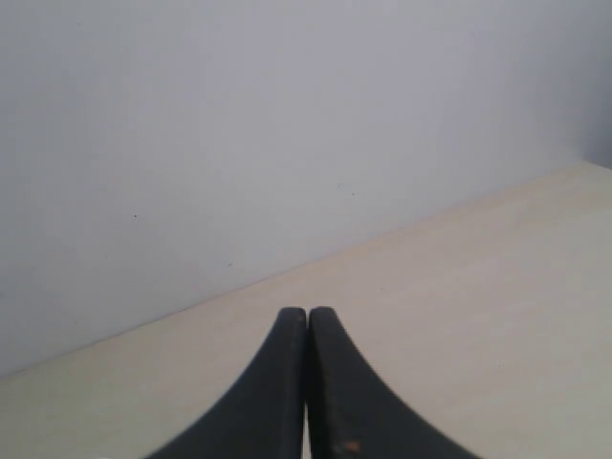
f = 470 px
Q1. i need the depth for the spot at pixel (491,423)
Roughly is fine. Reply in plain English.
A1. 36 centimetres or so.

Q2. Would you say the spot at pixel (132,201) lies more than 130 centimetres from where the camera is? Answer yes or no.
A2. No

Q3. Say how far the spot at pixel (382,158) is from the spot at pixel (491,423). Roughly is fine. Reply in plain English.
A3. Estimated: 38 centimetres.

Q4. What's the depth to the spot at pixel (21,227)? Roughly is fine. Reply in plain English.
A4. I'd say 64 centimetres.

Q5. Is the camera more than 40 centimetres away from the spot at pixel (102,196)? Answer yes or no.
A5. Yes

